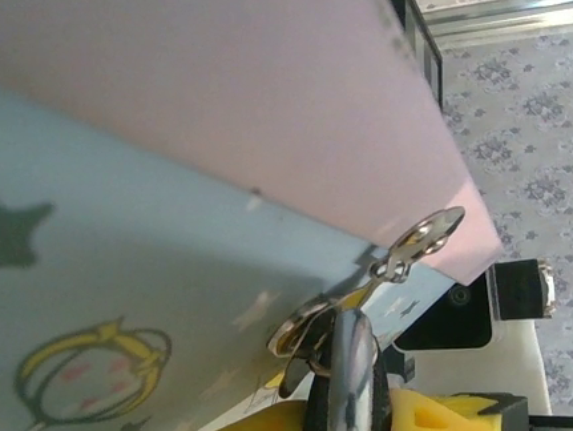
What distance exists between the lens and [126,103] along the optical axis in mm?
40

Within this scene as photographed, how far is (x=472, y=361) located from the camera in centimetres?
19.2

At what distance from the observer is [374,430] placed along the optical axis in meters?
0.069

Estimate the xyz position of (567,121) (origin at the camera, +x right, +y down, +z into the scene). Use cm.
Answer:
(36.4, -12.2, 65.0)

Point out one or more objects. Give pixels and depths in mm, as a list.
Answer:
- padlock (350,377): 68 mm
- pale blue tin (100,237): 46 mm

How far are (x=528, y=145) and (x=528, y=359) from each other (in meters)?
0.548

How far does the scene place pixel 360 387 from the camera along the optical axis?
0.221 ft

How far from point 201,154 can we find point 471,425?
2.34 inches

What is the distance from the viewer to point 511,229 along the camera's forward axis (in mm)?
649

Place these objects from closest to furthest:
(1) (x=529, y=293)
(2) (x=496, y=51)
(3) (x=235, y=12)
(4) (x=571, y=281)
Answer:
1. (3) (x=235, y=12)
2. (1) (x=529, y=293)
3. (4) (x=571, y=281)
4. (2) (x=496, y=51)

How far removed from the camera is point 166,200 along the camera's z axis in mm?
47

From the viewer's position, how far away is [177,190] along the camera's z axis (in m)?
0.047

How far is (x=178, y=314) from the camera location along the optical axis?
61 millimetres

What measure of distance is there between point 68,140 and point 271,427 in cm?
5.7

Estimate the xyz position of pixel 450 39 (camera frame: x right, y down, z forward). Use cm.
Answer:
(23.4, -25.2, 73.8)

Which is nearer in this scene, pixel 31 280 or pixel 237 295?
pixel 31 280

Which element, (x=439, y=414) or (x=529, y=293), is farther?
(x=529, y=293)
